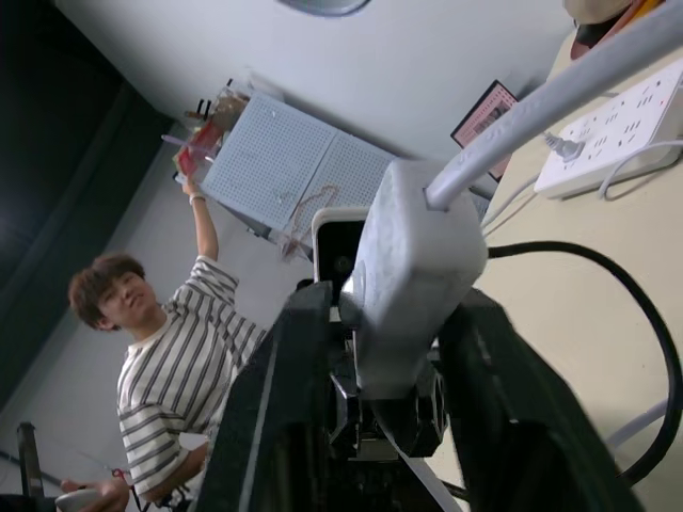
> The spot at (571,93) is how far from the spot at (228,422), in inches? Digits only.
2.6
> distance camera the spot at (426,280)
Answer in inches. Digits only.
2.7
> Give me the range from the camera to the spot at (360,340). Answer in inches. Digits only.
3.4
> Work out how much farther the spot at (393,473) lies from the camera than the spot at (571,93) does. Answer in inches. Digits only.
3.0
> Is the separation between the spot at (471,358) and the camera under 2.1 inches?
no
